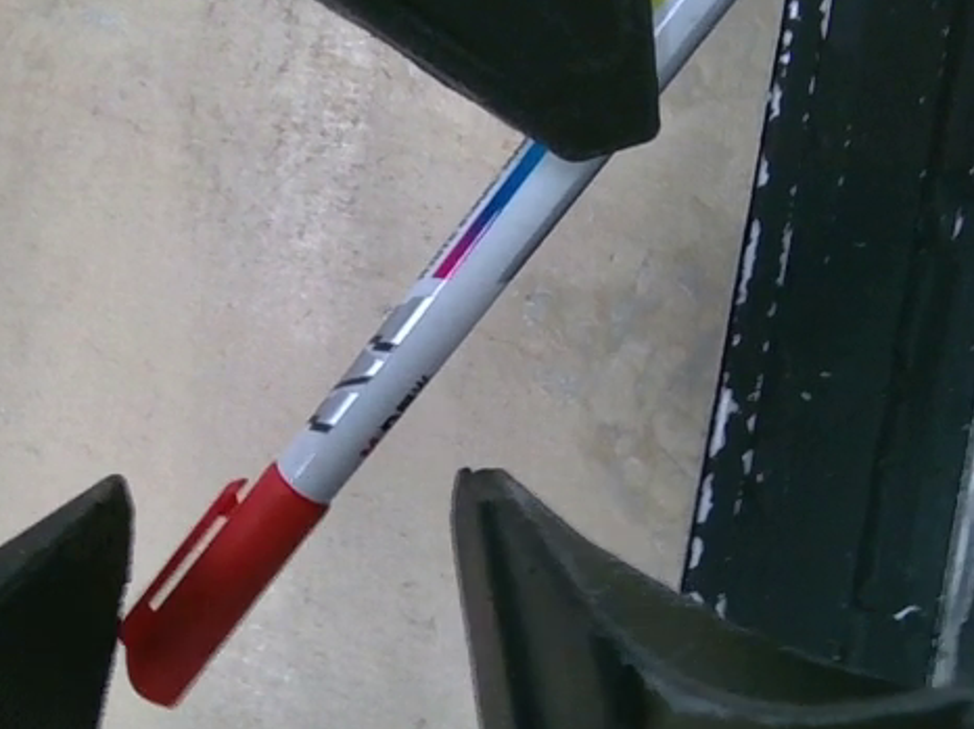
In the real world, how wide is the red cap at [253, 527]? 1.4 cm
